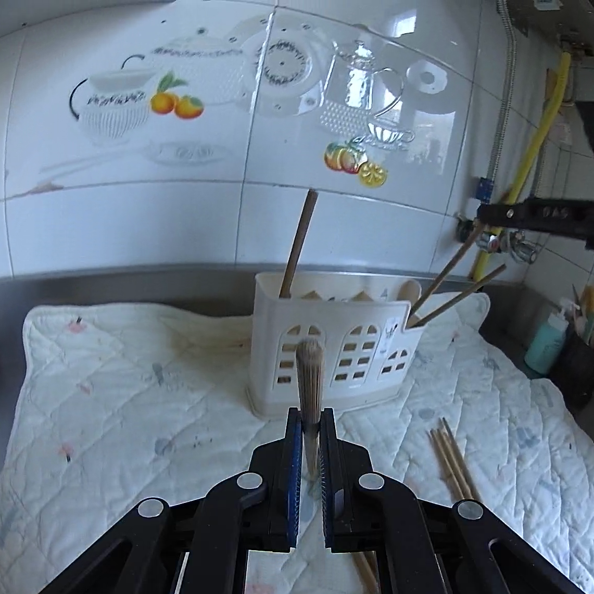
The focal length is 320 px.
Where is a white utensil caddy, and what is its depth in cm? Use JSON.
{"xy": [336, 349], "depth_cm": 31.4}
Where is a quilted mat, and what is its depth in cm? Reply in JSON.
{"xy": [127, 391], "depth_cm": 32.3}
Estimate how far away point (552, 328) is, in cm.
50.8
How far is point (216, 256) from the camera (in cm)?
39.7
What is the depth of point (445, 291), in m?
0.54
